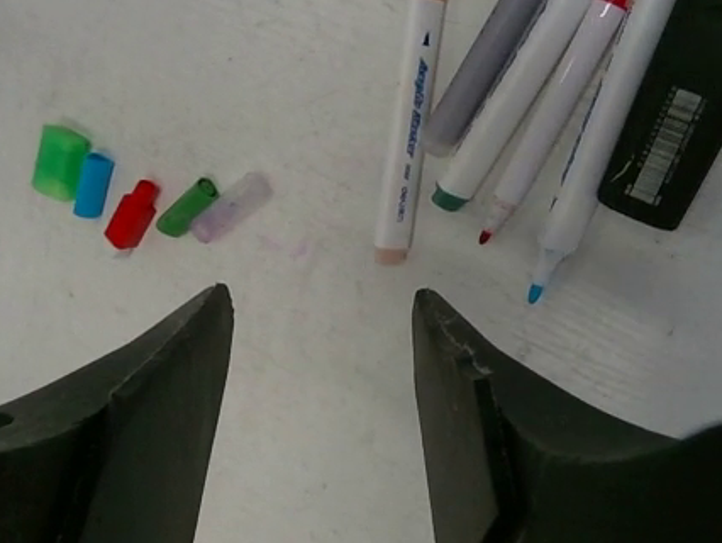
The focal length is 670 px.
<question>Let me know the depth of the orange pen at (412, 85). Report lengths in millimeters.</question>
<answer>About 225 mm.</answer>
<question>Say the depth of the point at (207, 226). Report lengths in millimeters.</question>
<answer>About 278 mm.</answer>
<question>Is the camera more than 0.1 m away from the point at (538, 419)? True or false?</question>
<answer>False.</answer>
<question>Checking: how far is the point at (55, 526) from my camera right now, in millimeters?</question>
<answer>About 63 mm.</answer>
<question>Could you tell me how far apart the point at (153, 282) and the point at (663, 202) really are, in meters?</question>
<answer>About 0.223 m.</answer>
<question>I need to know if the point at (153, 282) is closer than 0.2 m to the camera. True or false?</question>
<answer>False.</answer>
